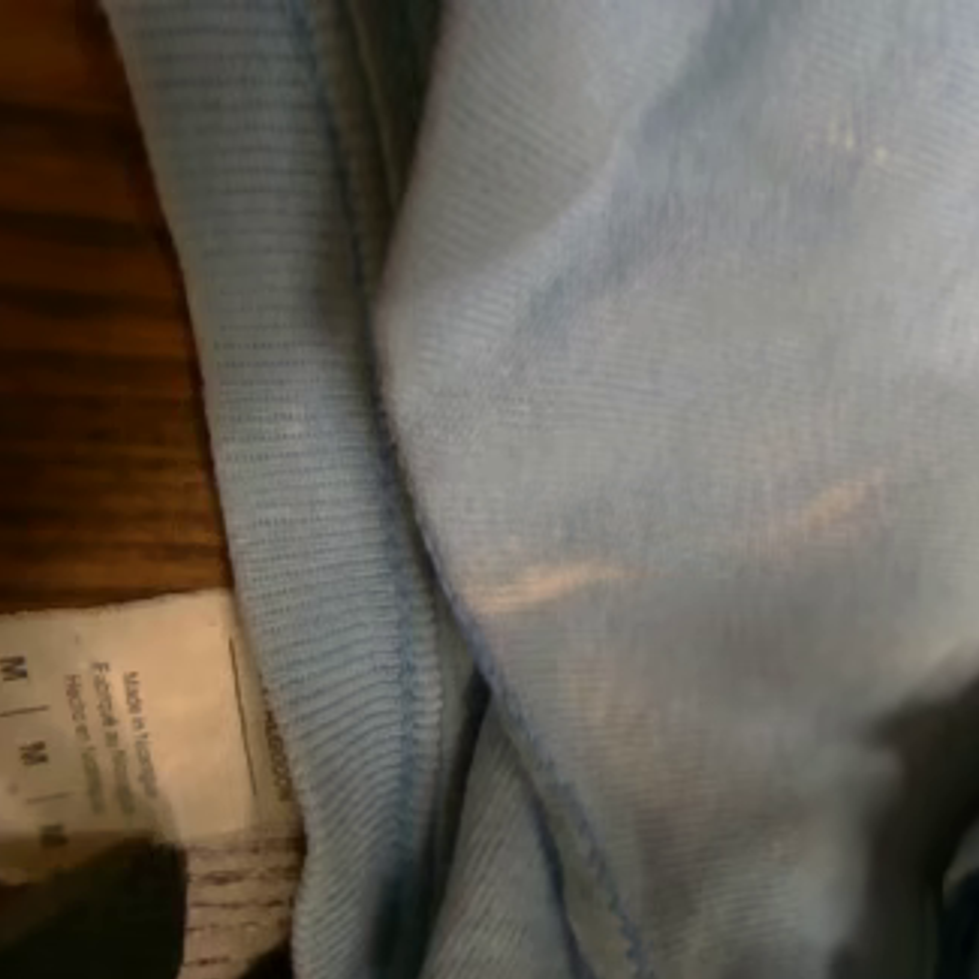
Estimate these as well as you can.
Operator: In image coordinates, is the end effector's position left of the small tag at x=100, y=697?
Robot: no
Operator: Which direction, right or left, gets the cloth at x=923, y=335 over to the small tag?
Robot: left
Operator: Toward the cloth at x=923, y=335 in the image: is the small tag moved up or down?
Robot: up
